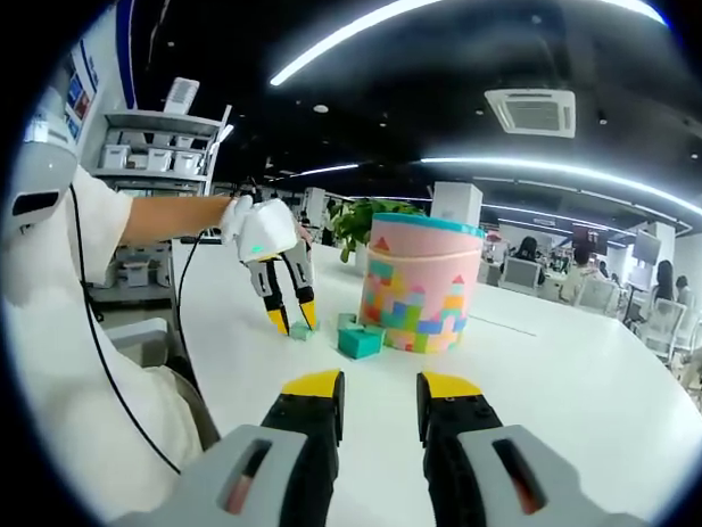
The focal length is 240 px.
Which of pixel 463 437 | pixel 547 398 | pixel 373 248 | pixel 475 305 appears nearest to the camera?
pixel 463 437

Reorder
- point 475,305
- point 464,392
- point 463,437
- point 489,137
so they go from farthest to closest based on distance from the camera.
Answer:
point 489,137
point 475,305
point 464,392
point 463,437

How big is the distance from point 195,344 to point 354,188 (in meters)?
5.80

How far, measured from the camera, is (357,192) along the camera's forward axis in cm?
566.1

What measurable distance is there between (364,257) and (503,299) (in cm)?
55.3

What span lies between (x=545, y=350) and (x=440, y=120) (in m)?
3.34

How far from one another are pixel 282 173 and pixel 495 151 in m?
4.72

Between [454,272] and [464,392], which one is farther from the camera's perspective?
[454,272]

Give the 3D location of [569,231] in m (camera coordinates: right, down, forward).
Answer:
(5.291, -0.807, 3.971)

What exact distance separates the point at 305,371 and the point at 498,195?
20.552 feet

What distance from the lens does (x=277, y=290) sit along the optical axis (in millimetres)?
332

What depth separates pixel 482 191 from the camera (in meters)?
5.14

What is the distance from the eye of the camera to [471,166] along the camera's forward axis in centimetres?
412.9

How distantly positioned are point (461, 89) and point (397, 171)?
10.606 feet

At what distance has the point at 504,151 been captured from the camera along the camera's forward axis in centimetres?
295.9

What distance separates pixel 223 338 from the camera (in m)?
0.30

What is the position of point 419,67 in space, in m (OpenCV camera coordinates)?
(0.652, -2.043, 1.785)

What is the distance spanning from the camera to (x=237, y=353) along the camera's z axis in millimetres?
271

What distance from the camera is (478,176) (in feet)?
14.89

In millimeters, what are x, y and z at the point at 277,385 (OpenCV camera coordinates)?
(-82, 131, 226)

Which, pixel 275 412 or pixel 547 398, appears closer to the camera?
pixel 275 412

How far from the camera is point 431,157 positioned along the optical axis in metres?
4.12

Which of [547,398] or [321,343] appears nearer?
[547,398]
